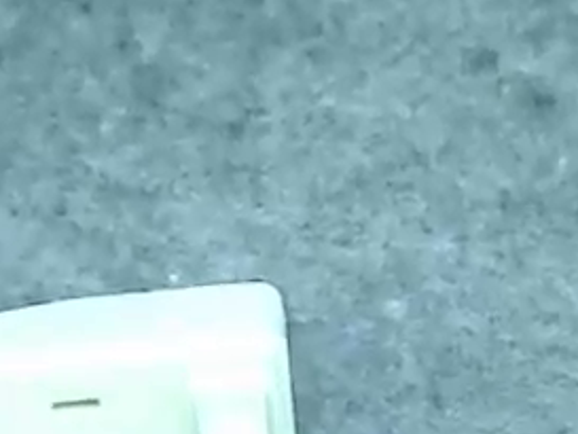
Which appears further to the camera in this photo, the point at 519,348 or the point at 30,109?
the point at 519,348

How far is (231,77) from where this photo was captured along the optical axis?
105mm

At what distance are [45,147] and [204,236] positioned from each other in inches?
0.81

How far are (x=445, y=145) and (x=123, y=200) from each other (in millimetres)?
38

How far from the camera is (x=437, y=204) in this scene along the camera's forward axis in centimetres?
11.5

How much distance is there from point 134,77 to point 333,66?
0.021 m

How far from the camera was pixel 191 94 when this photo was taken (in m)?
0.106

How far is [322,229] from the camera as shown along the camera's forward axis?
4.52 inches

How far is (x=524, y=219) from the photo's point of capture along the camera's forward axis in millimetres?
117

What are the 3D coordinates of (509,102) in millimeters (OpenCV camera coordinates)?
(25, -13, 110)

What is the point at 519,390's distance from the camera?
0.420 feet

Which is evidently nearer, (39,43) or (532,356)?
(39,43)

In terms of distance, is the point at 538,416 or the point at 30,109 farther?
the point at 538,416

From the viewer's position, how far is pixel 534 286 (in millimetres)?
121

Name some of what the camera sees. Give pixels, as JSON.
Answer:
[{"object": "white outlet socket", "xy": [109, 403]}]

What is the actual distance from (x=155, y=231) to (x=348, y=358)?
31 millimetres

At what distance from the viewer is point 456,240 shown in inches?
4.61

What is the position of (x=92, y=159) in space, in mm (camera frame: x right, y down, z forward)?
(-22, -6, 108)
